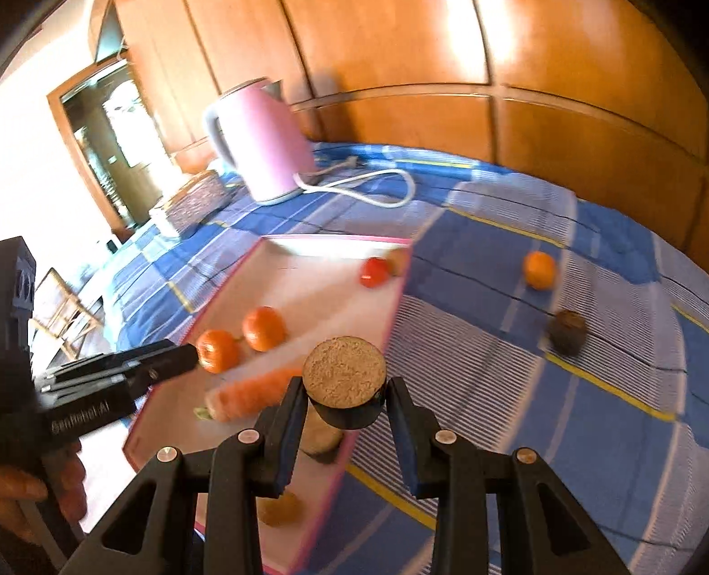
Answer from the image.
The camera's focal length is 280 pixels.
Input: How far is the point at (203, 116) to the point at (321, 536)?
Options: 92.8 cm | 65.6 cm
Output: 65.6 cm
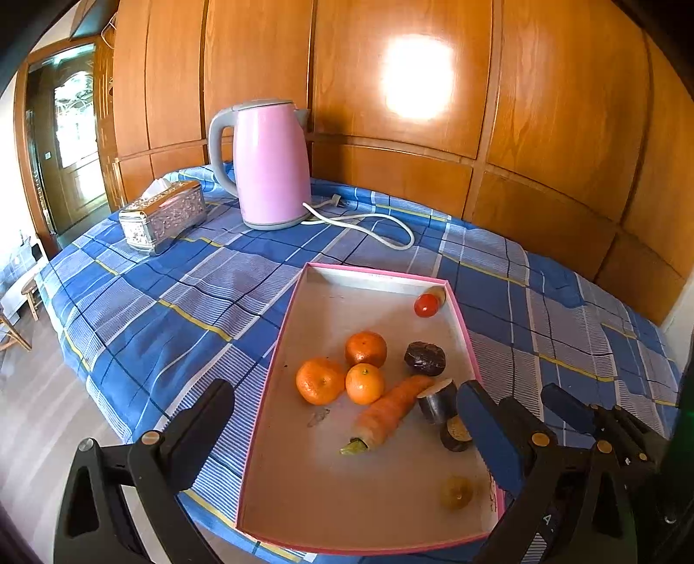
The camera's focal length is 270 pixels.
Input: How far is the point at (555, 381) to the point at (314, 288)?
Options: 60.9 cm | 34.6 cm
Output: 34.6 cm
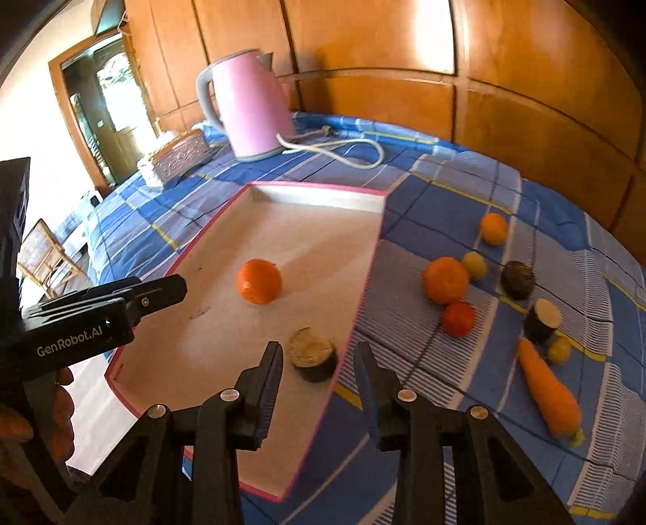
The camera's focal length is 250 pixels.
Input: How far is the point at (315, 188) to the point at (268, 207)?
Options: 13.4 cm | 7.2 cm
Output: 7.2 cm
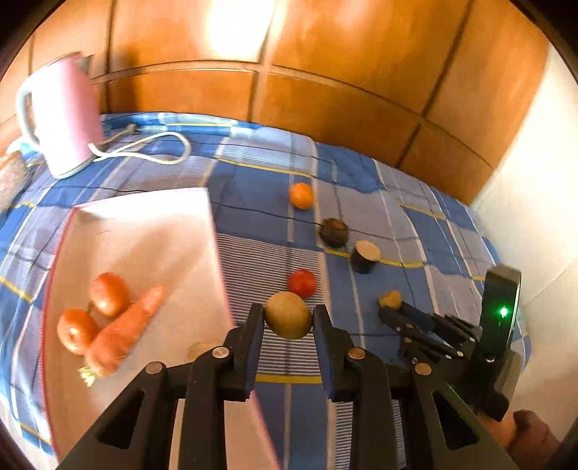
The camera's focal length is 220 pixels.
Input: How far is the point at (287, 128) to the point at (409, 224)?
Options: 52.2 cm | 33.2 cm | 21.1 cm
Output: 33.2 cm
